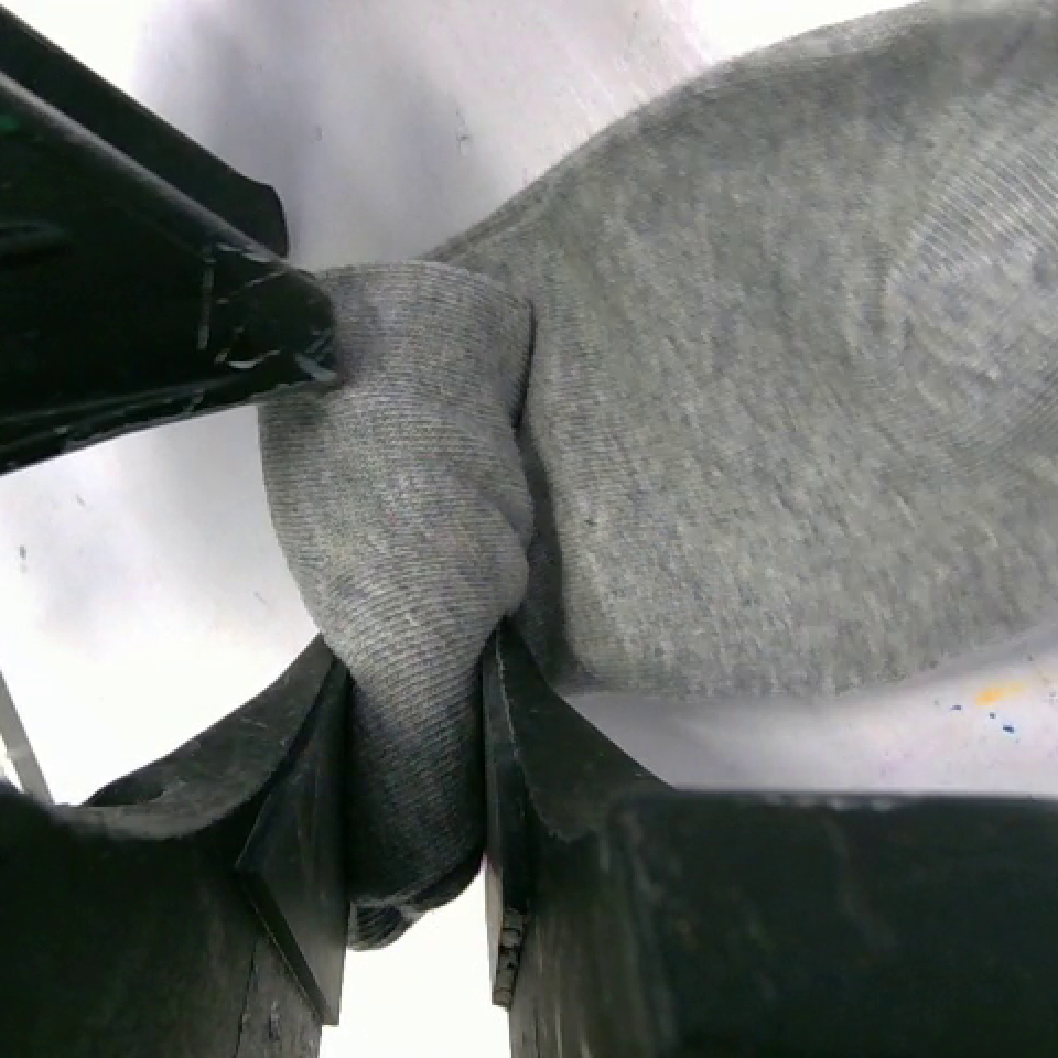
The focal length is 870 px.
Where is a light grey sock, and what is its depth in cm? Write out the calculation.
Pixel: (763, 408)
Edge pixels: (589, 144), (852, 686)
Size in pixels = sqrt((852 - 589)**2 + (686 - 144)**2) = 602 px
True size ~ 8.4 cm
Depth = focal length * true size / size in pixels = 870 * 8.4 / 602 = 12.1 cm
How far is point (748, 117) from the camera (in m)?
0.110
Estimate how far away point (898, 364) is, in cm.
10.2
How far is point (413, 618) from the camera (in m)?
0.116
